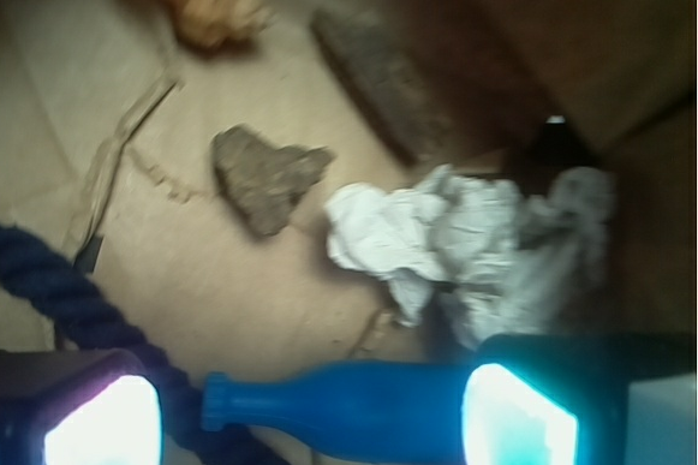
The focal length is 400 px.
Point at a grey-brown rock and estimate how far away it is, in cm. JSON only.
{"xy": [264, 178], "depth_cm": 12.2}
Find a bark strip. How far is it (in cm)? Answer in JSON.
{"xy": [381, 61], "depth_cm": 14.4}
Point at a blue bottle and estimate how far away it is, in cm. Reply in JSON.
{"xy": [350, 412], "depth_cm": 12.0}
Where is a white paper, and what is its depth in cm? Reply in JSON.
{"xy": [458, 242], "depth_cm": 12.1}
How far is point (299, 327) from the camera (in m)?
0.15
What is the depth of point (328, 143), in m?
0.15
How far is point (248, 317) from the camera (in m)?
0.14
